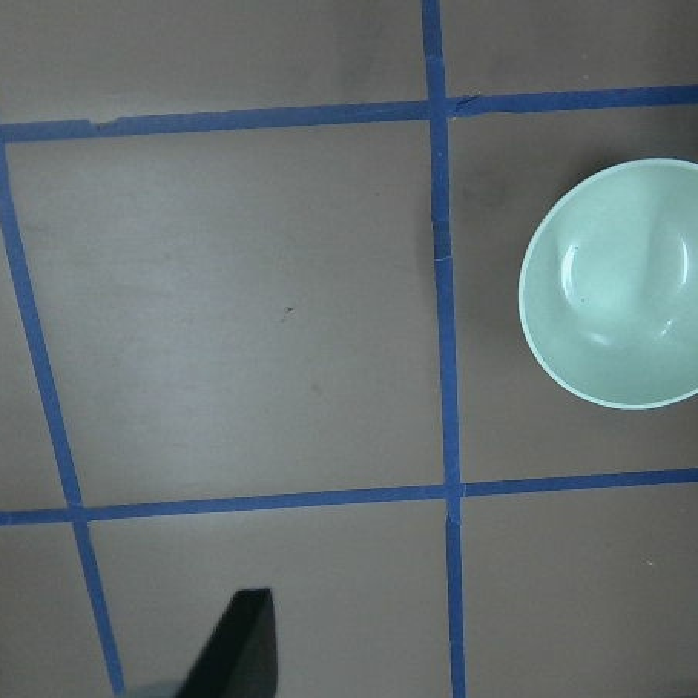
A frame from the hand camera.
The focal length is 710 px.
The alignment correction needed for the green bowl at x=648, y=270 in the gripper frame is 11.3 centimetres right and 7.1 centimetres up.
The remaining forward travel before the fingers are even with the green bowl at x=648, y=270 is 26.8 centimetres.
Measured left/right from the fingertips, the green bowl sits 11.3 centimetres right.
